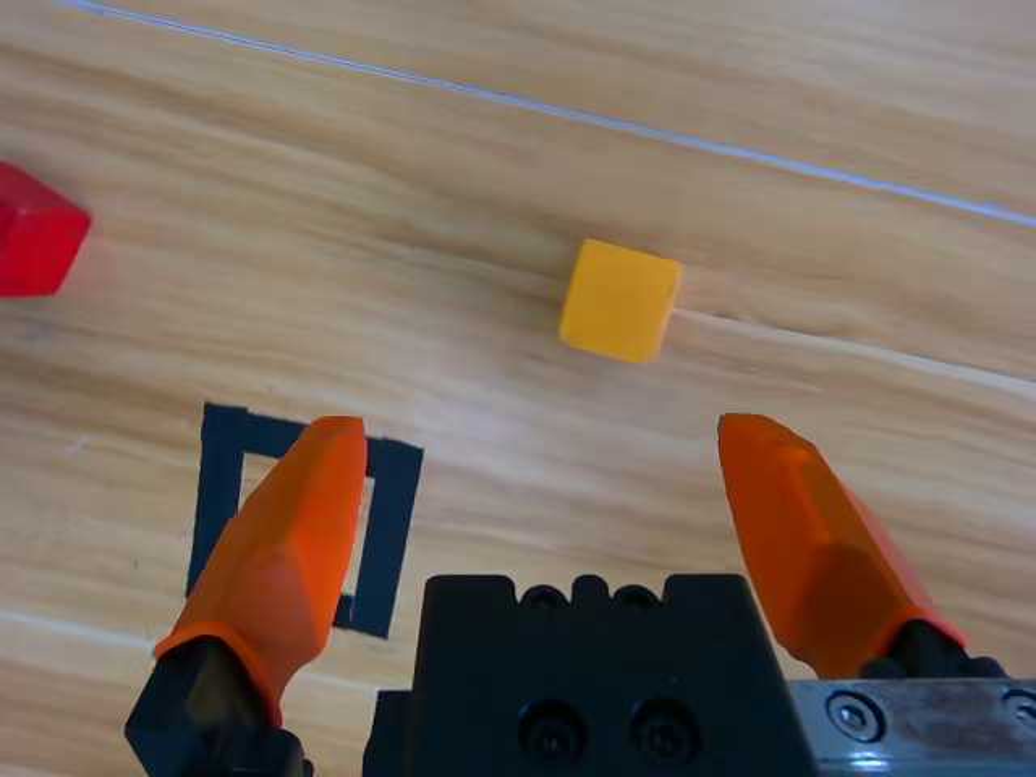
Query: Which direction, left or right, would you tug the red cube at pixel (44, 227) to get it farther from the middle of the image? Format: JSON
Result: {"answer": "left"}
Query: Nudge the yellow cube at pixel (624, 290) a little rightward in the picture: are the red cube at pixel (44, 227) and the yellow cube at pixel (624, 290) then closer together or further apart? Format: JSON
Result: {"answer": "further apart"}
